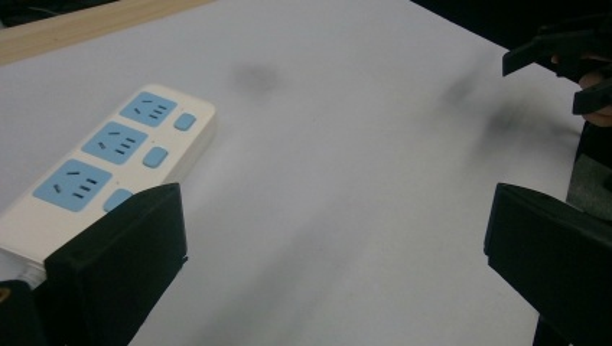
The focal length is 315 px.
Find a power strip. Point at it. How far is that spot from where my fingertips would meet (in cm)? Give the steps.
Where the fingertips would meet: at (332, 194), depth ≈ 11.4 cm
Power strip: at (108, 163), depth ≈ 22.3 cm
Forward = object depth − fingertip depth = 22.3 − 11.4 = 10.9 cm
Right of the fingertips ≈ -15.1 cm
Down from the fingertips ≈ -1.4 cm
Straight-line distance = √(forward² + right² + down²) = √(10.9² + (-15.1)² + (-1.4)²) = 18.7 cm
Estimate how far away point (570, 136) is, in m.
0.408
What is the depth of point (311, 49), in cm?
40.9
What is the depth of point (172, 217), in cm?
8.1
